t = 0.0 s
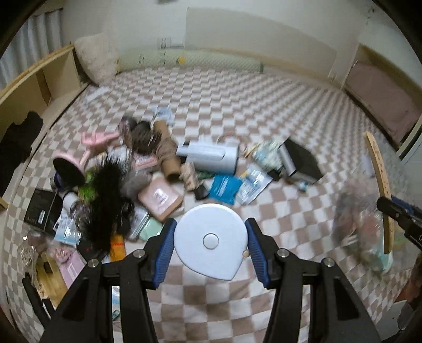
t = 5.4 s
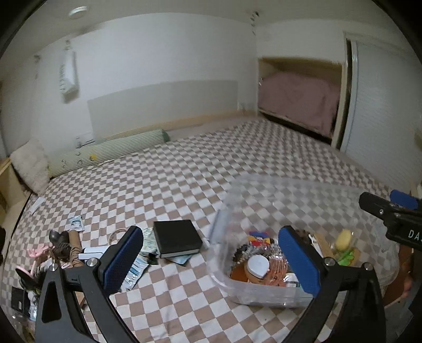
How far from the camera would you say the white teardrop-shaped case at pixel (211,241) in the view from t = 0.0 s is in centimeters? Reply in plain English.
It's roughly 9.8cm from the lens.
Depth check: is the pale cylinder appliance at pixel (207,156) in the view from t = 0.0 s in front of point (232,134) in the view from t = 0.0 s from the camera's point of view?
yes
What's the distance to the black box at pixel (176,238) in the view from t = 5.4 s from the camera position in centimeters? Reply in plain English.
That's 40.7cm.
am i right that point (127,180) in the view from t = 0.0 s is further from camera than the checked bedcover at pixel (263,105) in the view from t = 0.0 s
no
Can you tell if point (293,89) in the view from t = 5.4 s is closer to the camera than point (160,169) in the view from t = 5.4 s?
no
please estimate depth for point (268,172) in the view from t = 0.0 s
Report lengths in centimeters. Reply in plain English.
Looks like 38.7cm.
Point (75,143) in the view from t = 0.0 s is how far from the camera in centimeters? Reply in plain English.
About 38.0cm.
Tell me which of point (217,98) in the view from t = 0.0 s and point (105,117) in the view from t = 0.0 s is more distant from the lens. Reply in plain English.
The farther one is point (217,98) in the view from t = 0.0 s.
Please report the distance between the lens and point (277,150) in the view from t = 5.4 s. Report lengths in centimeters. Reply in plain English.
Estimated at 88.7cm.
